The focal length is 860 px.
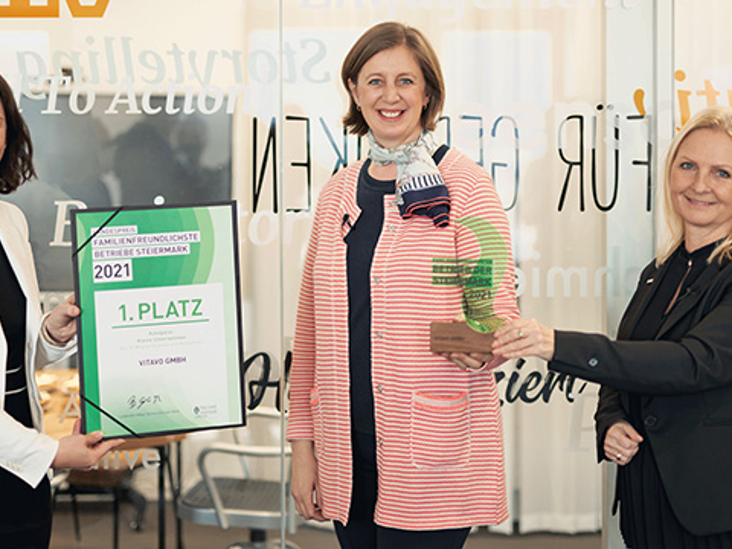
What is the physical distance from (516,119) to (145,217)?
1392mm

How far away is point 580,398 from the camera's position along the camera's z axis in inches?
118

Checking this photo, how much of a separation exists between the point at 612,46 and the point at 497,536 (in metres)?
1.72

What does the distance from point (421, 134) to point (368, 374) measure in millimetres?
591

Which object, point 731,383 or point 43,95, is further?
point 43,95

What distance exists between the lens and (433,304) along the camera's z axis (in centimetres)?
195

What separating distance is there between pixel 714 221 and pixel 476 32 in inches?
47.3

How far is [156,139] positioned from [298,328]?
1006 mm

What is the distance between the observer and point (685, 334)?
1.99 meters

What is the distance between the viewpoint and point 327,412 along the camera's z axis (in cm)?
205

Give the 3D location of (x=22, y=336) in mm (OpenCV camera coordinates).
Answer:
(-810, 146, 1998)

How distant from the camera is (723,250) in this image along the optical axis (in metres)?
2.01

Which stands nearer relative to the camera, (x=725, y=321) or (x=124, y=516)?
(x=725, y=321)

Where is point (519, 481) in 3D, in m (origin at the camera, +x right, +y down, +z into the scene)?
(0.53, 0.71, 2.99)

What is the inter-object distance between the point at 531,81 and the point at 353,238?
121 cm

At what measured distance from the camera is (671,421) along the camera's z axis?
6.54 ft

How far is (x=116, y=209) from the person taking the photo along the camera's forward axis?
209 centimetres

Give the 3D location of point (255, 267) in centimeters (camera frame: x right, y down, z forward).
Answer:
(-37, -2, 289)

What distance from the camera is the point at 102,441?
2.08 meters

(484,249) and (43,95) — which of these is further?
(43,95)

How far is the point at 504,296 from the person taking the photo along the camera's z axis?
6.48 ft
